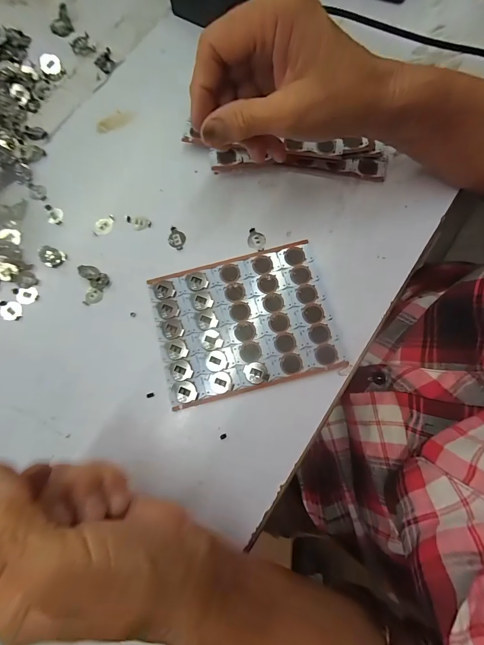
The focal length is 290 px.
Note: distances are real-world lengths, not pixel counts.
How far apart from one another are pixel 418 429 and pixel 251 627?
0.182 m

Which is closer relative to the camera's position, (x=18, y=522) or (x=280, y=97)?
(x=18, y=522)

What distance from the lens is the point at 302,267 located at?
26.3 centimetres

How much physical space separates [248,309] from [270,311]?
0.062 ft

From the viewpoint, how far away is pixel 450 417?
235 mm

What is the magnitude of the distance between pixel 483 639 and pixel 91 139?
1.459 feet

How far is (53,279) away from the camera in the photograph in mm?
270

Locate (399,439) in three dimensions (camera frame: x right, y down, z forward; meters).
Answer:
(0.139, 0.104, 0.261)

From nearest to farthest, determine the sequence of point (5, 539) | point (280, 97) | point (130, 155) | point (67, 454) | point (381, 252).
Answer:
point (5, 539), point (280, 97), point (67, 454), point (381, 252), point (130, 155)

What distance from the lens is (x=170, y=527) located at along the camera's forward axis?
0.566ft

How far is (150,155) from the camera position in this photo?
29.2cm

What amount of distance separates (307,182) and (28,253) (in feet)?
0.887

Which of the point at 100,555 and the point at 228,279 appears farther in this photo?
the point at 228,279

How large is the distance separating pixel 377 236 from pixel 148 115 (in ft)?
0.842

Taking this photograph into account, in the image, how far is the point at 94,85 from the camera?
311mm

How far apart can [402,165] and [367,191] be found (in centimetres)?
4.1

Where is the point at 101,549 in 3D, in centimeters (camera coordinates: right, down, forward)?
(-6.7, 10.8, 14.0)

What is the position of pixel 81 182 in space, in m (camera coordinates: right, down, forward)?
(-0.157, -0.137, 0.289)

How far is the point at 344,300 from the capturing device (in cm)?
25.7

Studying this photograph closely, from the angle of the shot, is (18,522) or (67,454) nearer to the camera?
(18,522)

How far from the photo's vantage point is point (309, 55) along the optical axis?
17.1 cm

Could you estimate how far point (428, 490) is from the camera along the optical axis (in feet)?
0.656

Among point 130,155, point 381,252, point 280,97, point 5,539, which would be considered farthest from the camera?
point 130,155
